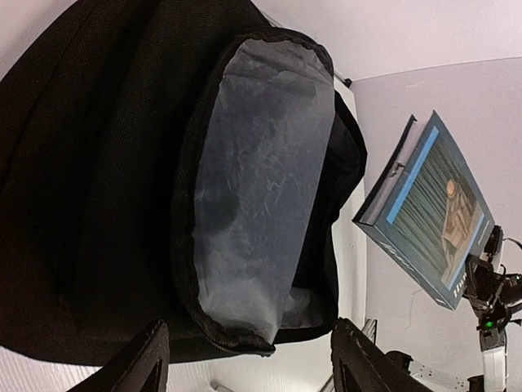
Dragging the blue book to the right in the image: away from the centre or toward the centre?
Away from the centre.
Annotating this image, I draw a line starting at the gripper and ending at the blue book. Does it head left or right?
Right.
